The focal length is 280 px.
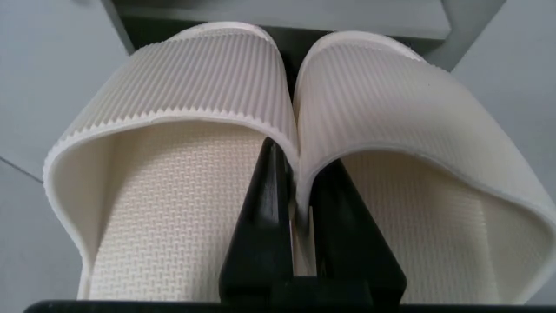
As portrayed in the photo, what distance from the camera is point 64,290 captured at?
0.648 m

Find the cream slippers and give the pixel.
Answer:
[174,217]
